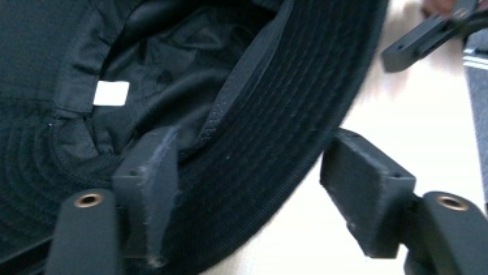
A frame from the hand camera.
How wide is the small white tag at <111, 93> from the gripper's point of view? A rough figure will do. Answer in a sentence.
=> The true width of the small white tag at <111, 93> is 0.03 m.
